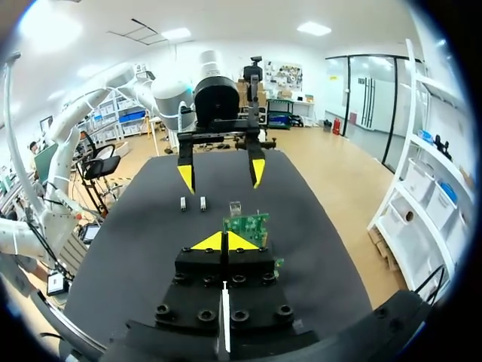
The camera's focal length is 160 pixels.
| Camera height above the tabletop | 30.9 cm |
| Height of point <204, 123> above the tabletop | 25.2 cm |
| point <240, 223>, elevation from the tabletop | 13.3 cm |
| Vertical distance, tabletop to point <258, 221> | 13.5 cm |
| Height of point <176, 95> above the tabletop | 30.2 cm |
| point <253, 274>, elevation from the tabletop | 23.0 cm |
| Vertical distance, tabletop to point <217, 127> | 24.5 cm |
